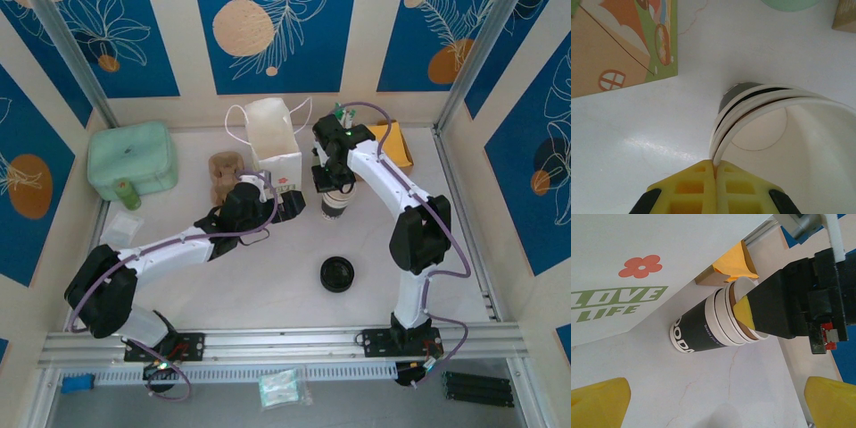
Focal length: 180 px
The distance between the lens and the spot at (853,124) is 0.092 metres.
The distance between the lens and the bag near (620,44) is 0.100 metres.
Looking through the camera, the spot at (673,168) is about 0.257 metres away.
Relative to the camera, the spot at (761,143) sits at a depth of 0.153 metres.
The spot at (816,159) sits 0.124 metres from the camera.
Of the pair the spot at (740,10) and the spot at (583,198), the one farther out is the spot at (583,198).
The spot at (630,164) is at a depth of 0.260 metres.
